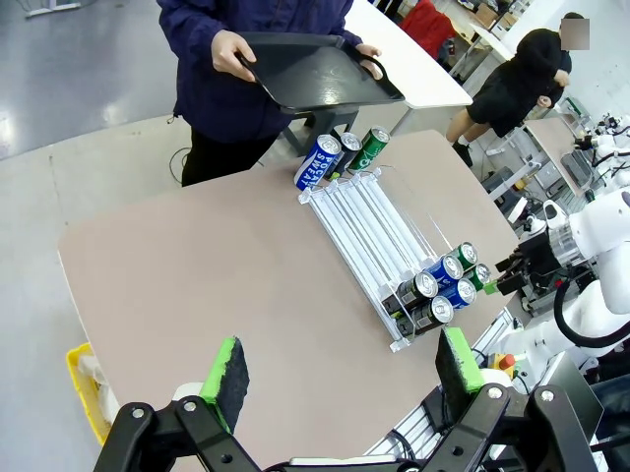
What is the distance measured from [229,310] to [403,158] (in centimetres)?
67.2

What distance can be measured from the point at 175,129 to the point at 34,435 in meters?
1.676

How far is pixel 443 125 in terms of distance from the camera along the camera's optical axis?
9.772 feet

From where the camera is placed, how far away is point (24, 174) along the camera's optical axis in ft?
4.321

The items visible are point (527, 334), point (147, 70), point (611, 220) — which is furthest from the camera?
point (147, 70)

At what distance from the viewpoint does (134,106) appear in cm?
177.9

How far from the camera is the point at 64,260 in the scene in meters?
0.495

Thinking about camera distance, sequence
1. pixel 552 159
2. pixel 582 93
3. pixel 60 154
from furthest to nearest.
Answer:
pixel 582 93 → pixel 552 159 → pixel 60 154

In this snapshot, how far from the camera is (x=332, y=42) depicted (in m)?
0.799

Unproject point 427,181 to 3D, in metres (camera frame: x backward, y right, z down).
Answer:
(-0.990, 0.328, -0.173)

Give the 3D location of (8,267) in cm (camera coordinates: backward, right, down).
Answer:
(-112.0, -131.2, 11.6)

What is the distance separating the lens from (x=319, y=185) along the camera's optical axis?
2.606 ft

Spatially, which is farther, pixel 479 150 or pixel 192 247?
pixel 479 150

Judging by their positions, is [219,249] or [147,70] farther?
[147,70]

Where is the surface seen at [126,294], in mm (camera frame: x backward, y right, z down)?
(-520, -305, 87)

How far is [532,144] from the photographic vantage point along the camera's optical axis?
310.1 centimetres

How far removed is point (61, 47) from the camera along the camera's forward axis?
1738 mm

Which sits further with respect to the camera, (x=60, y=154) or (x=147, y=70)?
(x=147, y=70)

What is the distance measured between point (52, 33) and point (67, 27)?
13.5 centimetres

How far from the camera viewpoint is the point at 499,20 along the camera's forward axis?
9.712ft

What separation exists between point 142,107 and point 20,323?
1.343m

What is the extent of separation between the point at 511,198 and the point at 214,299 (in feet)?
7.810

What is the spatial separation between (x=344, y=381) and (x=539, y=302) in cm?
230.6
